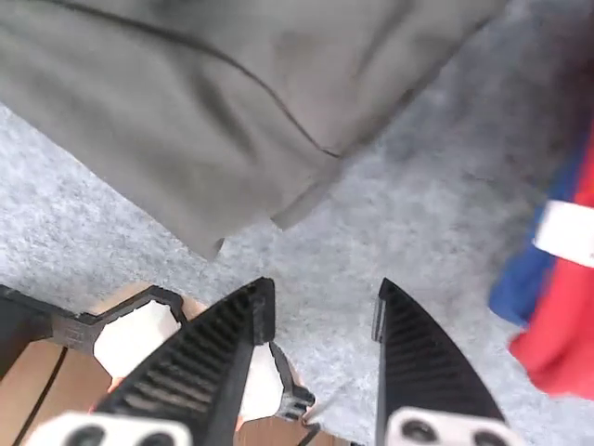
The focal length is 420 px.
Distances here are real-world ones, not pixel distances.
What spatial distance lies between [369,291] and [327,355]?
58mm

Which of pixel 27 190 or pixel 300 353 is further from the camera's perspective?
pixel 300 353

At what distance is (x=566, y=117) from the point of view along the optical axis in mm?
127

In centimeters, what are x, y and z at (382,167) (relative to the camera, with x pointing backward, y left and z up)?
(-14.8, -2.7, 2.0)

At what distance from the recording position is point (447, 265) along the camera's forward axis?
17.3 cm

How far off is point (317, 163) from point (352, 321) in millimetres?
91

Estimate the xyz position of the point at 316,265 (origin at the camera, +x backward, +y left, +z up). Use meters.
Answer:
(-0.185, -0.005, -0.018)

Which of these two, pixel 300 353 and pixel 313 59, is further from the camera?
pixel 300 353

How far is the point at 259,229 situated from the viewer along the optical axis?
177 millimetres

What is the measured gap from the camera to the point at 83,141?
16.2cm

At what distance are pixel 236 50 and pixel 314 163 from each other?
45 millimetres

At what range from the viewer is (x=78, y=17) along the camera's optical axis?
0.432 feet

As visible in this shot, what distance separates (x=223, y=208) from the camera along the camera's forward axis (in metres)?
0.172

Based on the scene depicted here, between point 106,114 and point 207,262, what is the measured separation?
0.251 ft

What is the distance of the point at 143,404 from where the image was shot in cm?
8.1

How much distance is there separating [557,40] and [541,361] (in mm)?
95

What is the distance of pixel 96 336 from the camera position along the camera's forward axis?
25.2 centimetres

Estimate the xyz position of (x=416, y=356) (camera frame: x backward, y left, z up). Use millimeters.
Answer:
(-98, -26, -31)

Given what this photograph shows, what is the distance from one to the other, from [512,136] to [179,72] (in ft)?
0.359

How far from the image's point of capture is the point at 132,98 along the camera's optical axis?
14.7 cm

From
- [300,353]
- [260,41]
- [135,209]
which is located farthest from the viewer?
[300,353]

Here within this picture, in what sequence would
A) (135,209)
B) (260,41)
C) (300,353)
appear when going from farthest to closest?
1. (300,353)
2. (135,209)
3. (260,41)

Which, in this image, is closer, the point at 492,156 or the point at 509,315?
the point at 492,156
